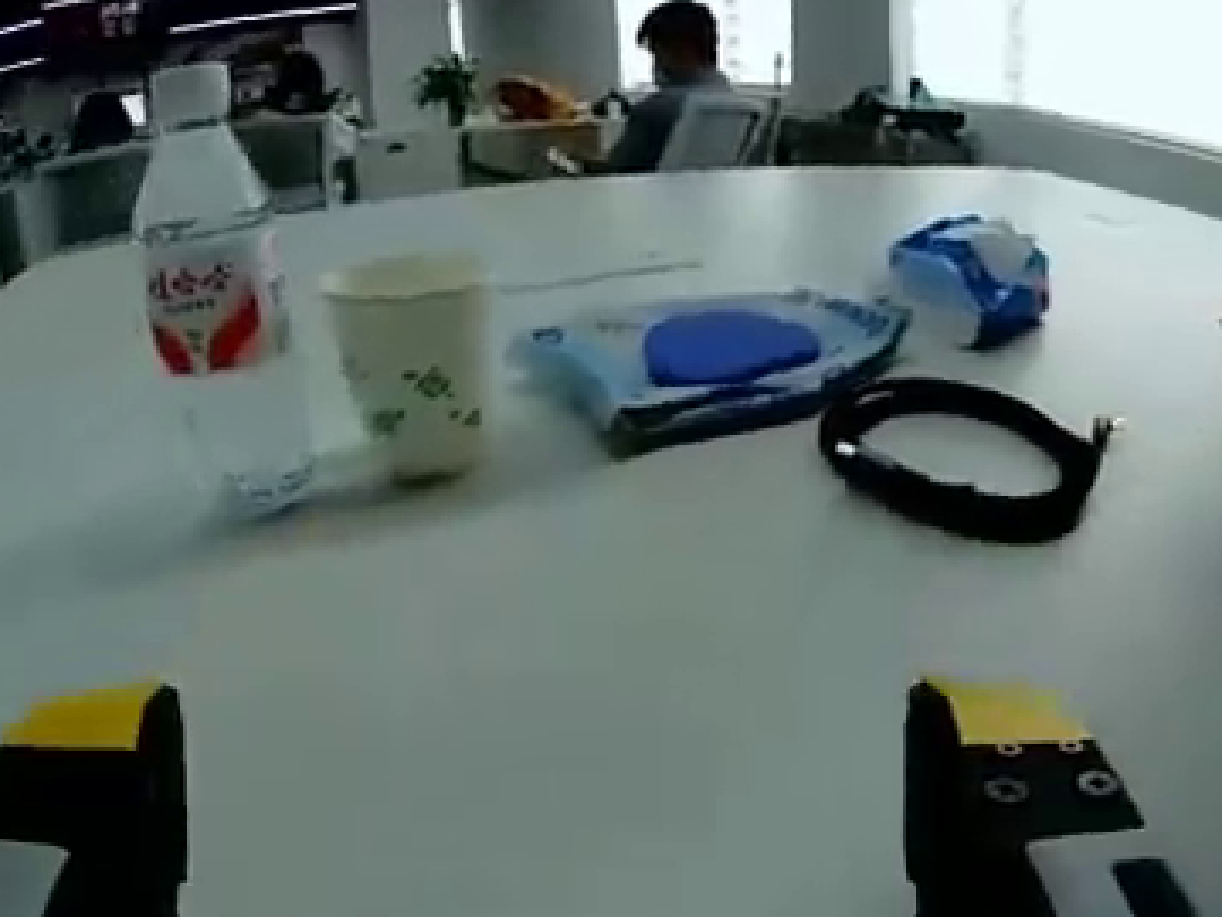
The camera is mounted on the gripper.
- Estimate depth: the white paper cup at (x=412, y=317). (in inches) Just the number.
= 10.4
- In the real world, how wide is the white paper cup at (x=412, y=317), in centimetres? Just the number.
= 5.9
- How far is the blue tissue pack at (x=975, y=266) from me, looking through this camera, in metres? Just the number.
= 0.431
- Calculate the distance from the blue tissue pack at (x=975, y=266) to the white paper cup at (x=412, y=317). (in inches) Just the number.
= 14.9
